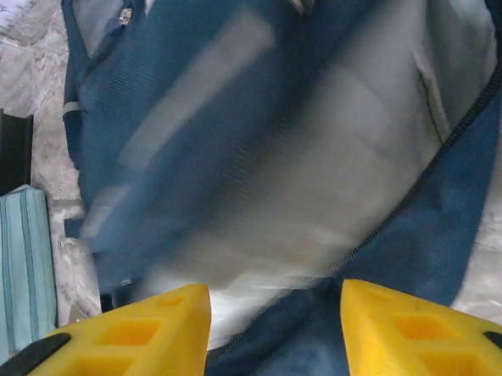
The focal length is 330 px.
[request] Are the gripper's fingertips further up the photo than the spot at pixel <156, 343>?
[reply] Yes.
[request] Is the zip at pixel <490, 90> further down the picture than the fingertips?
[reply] No.
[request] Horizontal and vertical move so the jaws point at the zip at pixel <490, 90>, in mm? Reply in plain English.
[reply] The end effector points straight at the zip at pixel <490, 90> after shifting 113mm to the right and 38mm up.
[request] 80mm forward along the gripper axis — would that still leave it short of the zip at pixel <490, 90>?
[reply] Yes.
